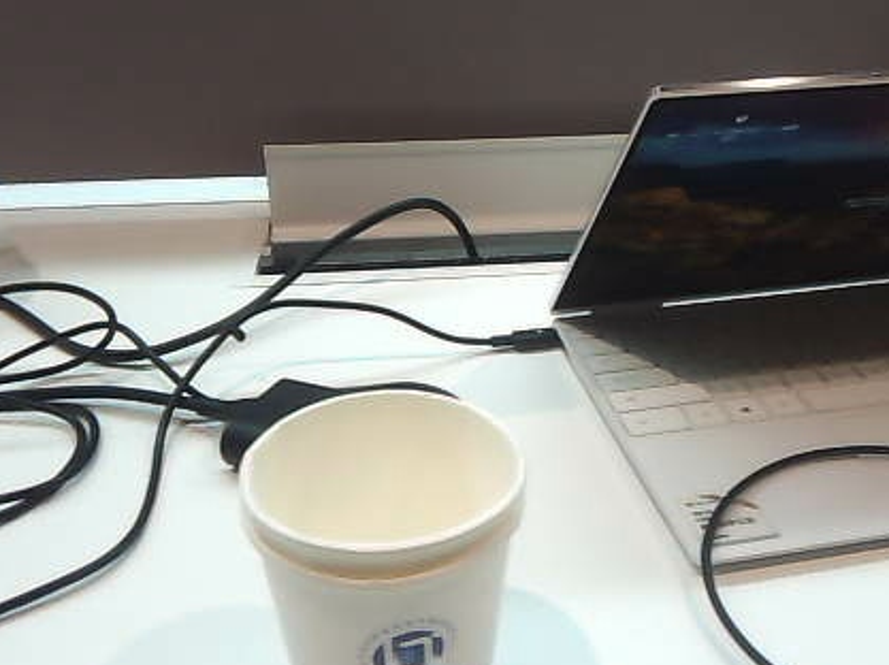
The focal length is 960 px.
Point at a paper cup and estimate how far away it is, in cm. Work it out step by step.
Position in the image: (389, 555)
Edge pixels: (267, 579), (508, 548)
Size in pixels = sqrt((508 - 267)^2 + (579 - 548)^2) = 243 px
Real size ≈ 6.0 cm
Depth = focal length * real size / size in pixels = 960 * 6.0 / 243 = 23.7 cm
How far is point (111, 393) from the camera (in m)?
0.452
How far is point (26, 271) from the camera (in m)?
0.600
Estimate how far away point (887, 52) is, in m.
0.700
